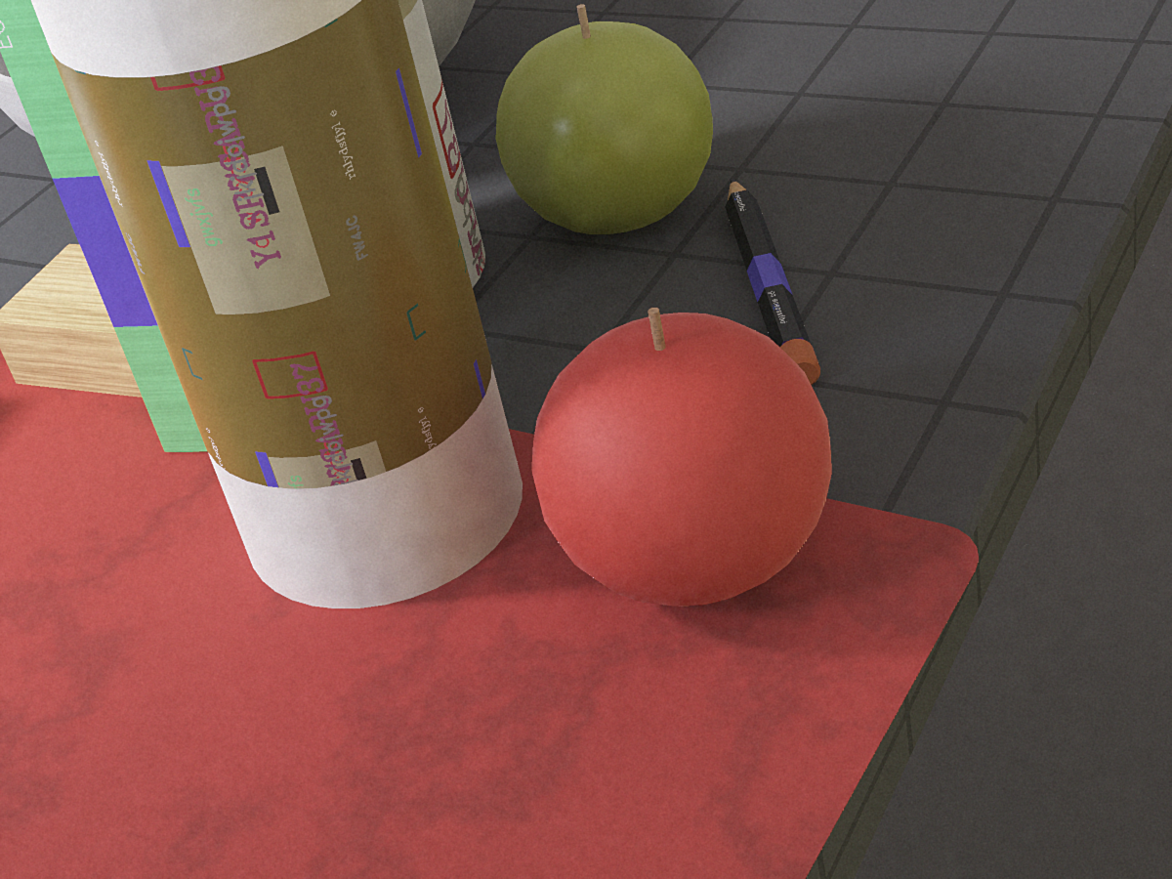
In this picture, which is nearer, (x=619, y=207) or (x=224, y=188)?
(x=224, y=188)

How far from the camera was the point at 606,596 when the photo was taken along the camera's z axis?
0.44 meters

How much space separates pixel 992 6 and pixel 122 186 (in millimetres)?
378

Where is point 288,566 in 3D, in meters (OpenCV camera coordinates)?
(-0.075, 0.032, 0.452)

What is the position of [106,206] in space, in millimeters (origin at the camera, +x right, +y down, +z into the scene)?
(-126, -61, 469)

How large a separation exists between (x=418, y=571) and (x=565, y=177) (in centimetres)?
14.9

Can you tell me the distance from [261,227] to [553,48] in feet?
0.62

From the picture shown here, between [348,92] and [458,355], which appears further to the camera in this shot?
[458,355]

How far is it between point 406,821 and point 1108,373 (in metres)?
1.56

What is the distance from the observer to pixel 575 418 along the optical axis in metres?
0.40

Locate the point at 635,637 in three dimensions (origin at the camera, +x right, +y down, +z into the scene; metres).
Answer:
(0.012, 0.047, 0.427)

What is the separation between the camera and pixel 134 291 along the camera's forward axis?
0.49m

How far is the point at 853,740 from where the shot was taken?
0.39 m

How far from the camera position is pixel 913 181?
569 millimetres

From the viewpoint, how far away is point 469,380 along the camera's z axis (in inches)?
17.25

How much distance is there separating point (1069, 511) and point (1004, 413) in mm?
1263

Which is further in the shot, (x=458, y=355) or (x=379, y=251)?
(x=458, y=355)

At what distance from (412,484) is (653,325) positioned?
0.08 metres

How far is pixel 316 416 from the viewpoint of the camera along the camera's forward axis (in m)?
0.42

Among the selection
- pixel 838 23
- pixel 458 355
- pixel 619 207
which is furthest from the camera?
pixel 838 23

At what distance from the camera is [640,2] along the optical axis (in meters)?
0.71

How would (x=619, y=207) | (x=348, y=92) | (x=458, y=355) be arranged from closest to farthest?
(x=348, y=92)
(x=458, y=355)
(x=619, y=207)

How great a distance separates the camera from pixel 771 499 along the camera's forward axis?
39.6 centimetres
